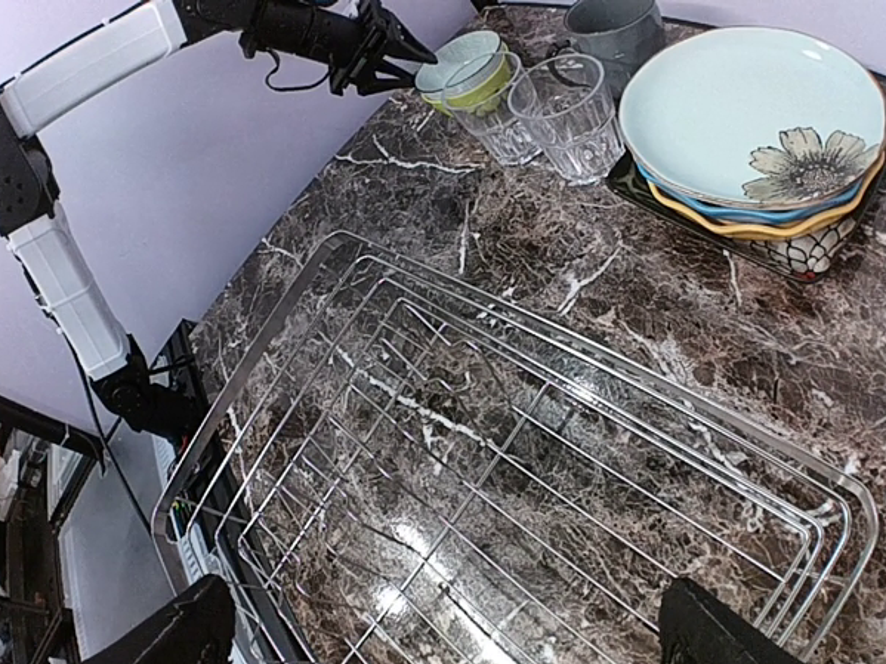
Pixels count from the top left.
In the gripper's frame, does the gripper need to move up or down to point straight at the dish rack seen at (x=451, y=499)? It's down.
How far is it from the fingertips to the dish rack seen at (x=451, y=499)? About 27.5 cm straight-line.
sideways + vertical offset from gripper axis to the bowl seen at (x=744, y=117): Go 21.2 cm right and 11.5 cm up.
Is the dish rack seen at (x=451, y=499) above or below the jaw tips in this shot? The dish rack seen at (x=451, y=499) appears above the jaw tips in the shot.
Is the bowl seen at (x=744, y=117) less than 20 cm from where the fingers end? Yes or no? No.
